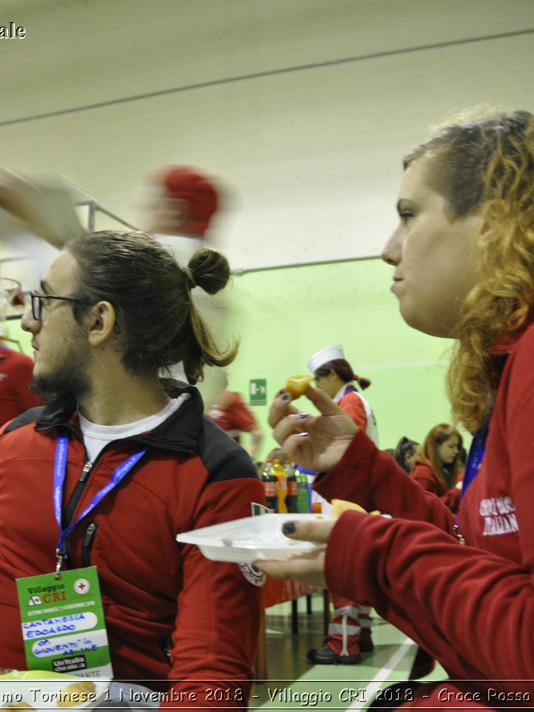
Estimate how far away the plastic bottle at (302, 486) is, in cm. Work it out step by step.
Edges: (299, 465), (301, 513)
True span ≈ 30.3 cm
Span in pixels = sqrt((301 - 299)^2 + (513 - 465)^2) = 48 px
Focal length ≈ 670 px
Distance = focal length * true span / span in pixels = 670 * 30.3 / 48 = 422.9 cm
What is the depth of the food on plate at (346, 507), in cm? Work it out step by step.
Edges: (331, 515), (365, 510)
True span ≈ 5.2 cm
Span in pixels = sqrt((365 - 331)^2 + (515 - 510)^2) = 34 px
Distance = focal length * true span / span in pixels = 670 * 5.2 / 34 = 102.5 cm
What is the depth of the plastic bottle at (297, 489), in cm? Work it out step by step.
Edges: (297, 465), (297, 513)
True span ≈ 30.2 cm
Span in pixels = 513 - 465 = 48 px
Distance = focal length * true span / span in pixels = 670 * 30.2 / 48 = 421.5 cm
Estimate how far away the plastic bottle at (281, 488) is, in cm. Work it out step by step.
Edges: (278, 457), (284, 513)
True span ≈ 35.1 cm
Span in pixels = sqrt((284 - 278)^2 + (513 - 457)^2) = 56 px
Distance = focal length * true span / span in pixels = 670 * 35.1 / 56 = 419.9 cm
